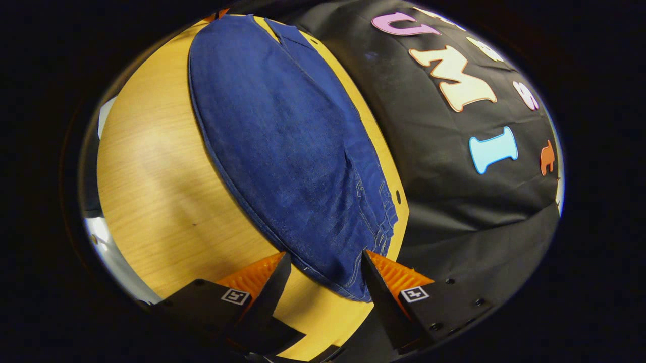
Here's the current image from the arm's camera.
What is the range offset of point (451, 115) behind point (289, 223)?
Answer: 26.6cm
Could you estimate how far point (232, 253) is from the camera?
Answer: 10.5cm
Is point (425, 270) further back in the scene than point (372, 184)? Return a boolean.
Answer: True
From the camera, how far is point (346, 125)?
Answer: 31.5cm
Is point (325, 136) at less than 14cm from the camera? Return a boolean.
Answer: False
